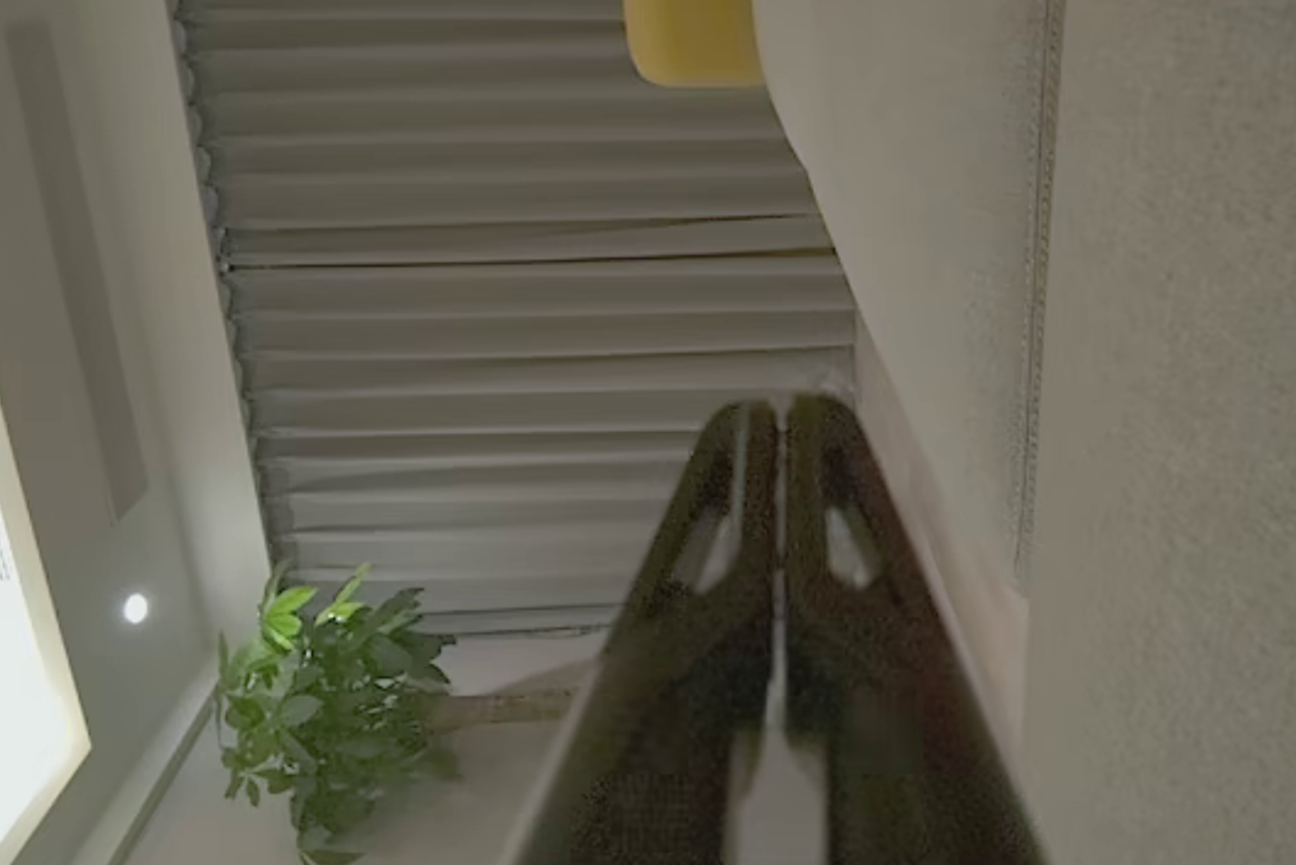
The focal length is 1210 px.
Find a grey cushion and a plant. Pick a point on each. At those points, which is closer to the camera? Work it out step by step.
Grey cushion: pixel (924, 64), depth ≈ 68.3 cm
Plant: pixel (336, 682), depth ≈ 341.8 cm
Comparison: 68.3 < 341.8
Closer: grey cushion
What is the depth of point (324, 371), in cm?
396.0
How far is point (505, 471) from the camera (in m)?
4.107
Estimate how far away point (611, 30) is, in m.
3.634
